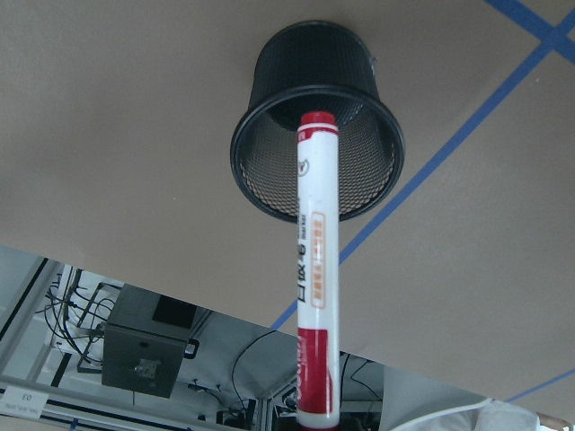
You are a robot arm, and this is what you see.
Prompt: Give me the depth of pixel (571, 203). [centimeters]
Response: The depth is 36.9 cm.

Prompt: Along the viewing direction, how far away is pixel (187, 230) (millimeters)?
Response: Close to 423 mm.

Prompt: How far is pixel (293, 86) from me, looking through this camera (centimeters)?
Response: Maybe 19.3 cm.

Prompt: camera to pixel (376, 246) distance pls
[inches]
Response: The camera is 16.9 in from pixel (376, 246).

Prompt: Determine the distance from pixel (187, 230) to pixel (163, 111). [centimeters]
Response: Straight line: 14.0 cm.

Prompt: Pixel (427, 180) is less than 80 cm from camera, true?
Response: yes

